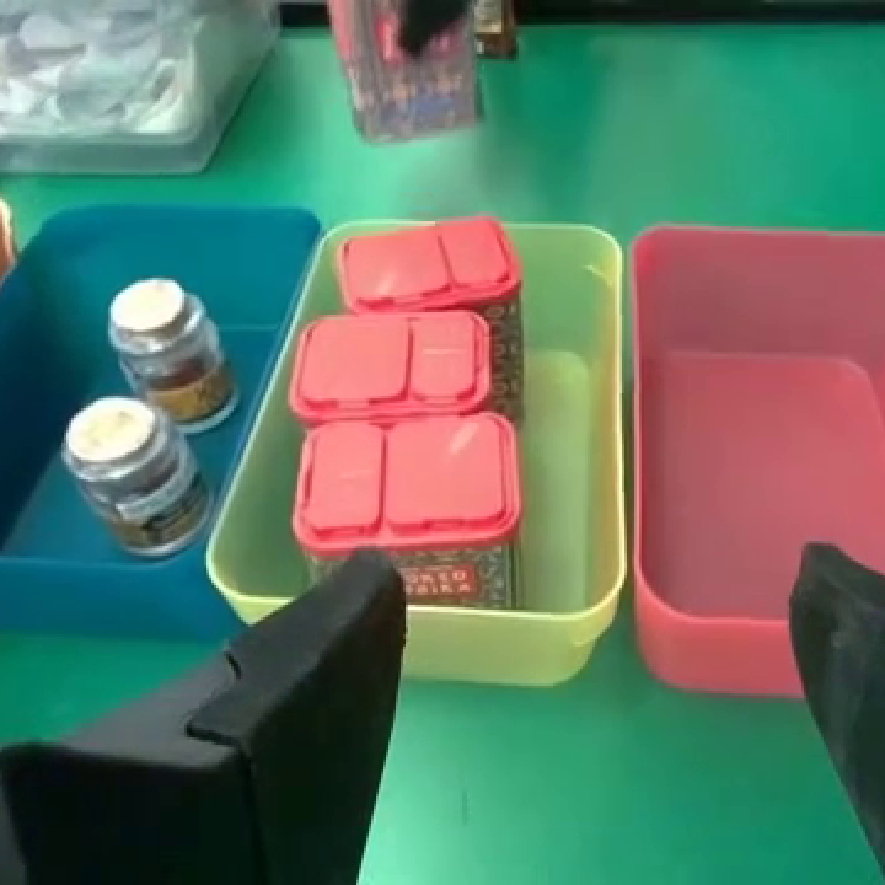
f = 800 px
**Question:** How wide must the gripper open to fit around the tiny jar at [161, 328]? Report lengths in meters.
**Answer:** 0.041 metres

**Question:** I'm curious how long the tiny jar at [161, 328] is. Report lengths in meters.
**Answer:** 0.067 metres

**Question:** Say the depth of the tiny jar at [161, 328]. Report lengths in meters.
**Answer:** 0.315 metres

